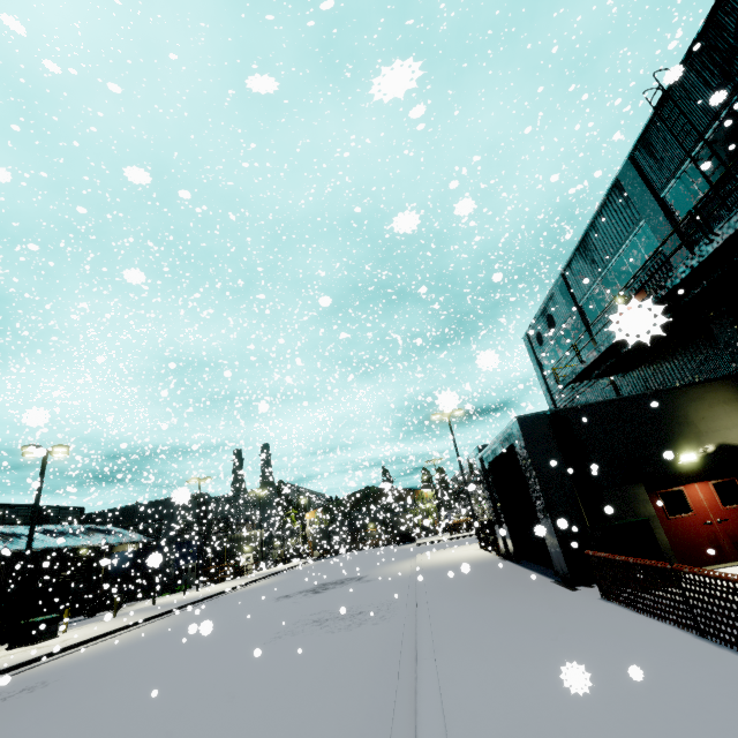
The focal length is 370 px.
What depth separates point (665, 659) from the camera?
17.1 ft

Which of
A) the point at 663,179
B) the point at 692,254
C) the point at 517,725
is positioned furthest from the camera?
the point at 663,179

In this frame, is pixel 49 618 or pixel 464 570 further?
pixel 49 618

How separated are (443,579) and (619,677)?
450 inches

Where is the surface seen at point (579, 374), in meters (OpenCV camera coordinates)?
(9.99, 0.25, 17.52)

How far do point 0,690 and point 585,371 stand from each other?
25.5 m

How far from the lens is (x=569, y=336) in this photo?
24.2 m

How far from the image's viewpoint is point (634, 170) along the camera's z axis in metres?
15.5

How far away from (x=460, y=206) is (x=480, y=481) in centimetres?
5382

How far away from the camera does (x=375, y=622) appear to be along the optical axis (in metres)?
11.5

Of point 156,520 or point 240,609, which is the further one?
point 156,520

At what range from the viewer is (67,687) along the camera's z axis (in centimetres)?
1047

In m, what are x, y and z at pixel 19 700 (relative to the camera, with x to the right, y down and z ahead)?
(-9.57, 9.07, 10.09)

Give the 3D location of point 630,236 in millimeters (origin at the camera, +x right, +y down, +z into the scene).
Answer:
(11889, -6010, 16797)

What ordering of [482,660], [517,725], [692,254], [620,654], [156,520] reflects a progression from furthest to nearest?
[156,520], [692,254], [482,660], [620,654], [517,725]

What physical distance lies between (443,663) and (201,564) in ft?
169

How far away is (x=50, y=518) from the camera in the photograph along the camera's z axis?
40125 mm

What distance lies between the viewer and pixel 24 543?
1158 inches

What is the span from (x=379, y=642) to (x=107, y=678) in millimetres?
8197

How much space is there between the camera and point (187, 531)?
4666 centimetres

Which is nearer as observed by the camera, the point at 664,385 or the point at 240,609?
the point at 664,385

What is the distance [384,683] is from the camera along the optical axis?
269 inches

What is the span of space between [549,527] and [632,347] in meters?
10.0
